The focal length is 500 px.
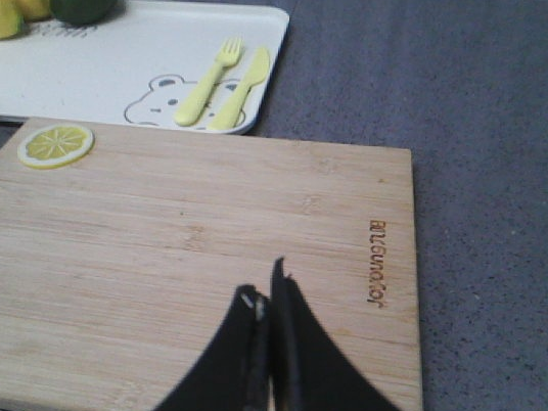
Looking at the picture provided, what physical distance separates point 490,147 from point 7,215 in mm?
379

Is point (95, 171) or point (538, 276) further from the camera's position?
point (95, 171)

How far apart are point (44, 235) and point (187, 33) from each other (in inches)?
13.48

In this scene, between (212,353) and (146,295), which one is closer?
(212,353)

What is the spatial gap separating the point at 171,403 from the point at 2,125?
0.466m

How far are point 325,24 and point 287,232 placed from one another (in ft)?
1.212

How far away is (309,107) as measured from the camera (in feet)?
1.559

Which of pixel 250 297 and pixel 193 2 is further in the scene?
pixel 193 2

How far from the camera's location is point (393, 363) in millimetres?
267

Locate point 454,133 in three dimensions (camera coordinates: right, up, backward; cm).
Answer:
(15.6, 6.3, -44.2)

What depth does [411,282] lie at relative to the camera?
304 millimetres

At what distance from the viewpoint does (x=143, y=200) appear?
360 mm

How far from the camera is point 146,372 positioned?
0.266 m

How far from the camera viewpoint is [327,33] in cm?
59.2

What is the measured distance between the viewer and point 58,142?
0.404m

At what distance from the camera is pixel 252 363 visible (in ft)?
0.267

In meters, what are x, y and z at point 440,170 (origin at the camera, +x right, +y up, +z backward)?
(0.132, 0.028, -0.406)
